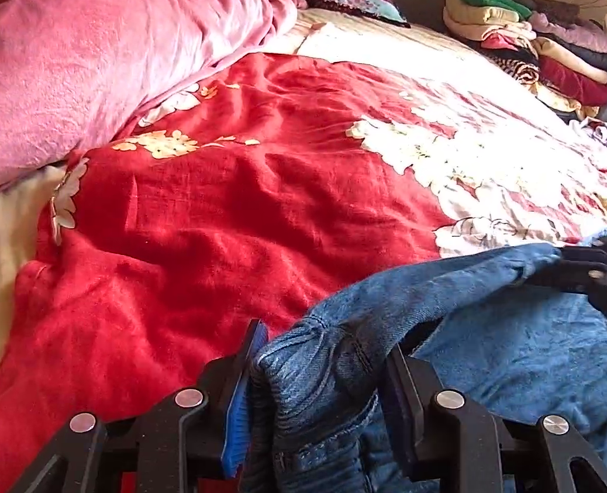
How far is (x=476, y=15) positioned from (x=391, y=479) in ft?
6.32

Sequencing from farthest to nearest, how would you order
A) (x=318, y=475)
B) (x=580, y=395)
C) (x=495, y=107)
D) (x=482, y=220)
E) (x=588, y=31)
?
(x=588, y=31)
(x=495, y=107)
(x=482, y=220)
(x=580, y=395)
(x=318, y=475)

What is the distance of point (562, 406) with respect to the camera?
6.18 inches

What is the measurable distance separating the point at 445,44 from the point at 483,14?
41.4 cm

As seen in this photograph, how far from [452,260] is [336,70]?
47.9 centimetres

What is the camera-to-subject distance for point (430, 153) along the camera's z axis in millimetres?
345

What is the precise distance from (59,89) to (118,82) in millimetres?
70

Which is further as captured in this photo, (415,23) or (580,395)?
(415,23)

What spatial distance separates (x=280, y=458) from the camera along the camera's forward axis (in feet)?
0.36

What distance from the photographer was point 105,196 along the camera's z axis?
20.8cm

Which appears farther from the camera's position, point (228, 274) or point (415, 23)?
point (415, 23)

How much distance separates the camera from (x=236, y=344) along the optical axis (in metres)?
0.18

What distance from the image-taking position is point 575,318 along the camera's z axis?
8.54 inches

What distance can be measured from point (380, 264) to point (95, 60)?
0.28 metres

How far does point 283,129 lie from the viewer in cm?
34.6

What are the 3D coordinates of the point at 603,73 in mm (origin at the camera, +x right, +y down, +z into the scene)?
(1579, -923, 1241)

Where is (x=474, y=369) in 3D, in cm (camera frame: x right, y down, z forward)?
(8.9, 6.4, 16.5)

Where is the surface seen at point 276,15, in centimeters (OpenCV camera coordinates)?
(-6.9, -55.9, 74.3)

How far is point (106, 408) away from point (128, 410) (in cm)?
1.1

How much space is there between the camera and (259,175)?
9.50 inches

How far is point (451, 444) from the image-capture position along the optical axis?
6.1cm

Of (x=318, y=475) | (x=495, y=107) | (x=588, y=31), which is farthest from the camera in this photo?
(x=588, y=31)

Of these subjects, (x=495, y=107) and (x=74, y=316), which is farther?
(x=495, y=107)
